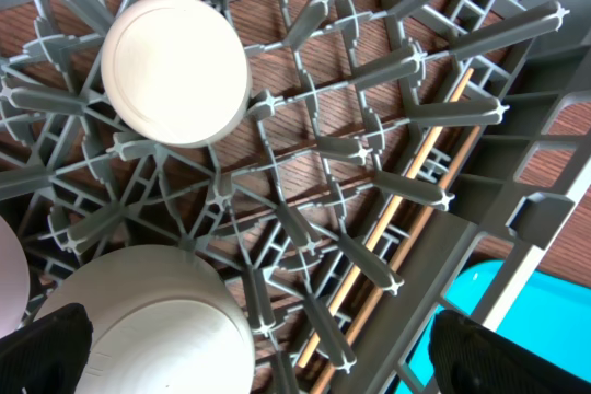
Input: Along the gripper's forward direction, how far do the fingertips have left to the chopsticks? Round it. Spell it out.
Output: fifteen centimetres
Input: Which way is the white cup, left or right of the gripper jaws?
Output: left
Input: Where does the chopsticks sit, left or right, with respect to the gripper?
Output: right
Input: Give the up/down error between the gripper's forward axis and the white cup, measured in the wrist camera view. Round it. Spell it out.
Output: up six centimetres
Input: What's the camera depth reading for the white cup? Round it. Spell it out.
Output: fourteen centimetres
